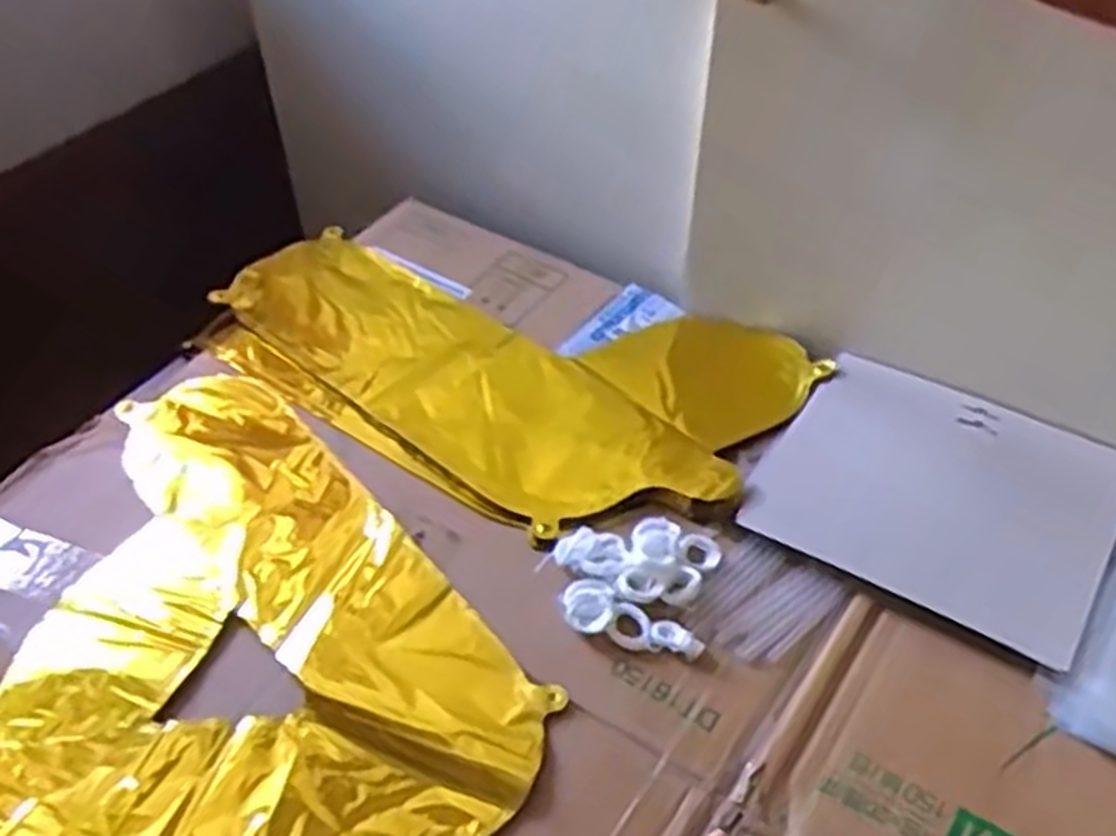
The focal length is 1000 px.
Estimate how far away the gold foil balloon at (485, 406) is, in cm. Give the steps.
Opposite edges: (213, 295), (780, 426)
Physical size ≈ 40.4 cm
Size in the image = √((780 − 213)² + (426 − 295)²) = 582 px
Distance from the camera = focal length × physical size / size in the image = 1000 × 40.4 / 582 = 69.4 cm
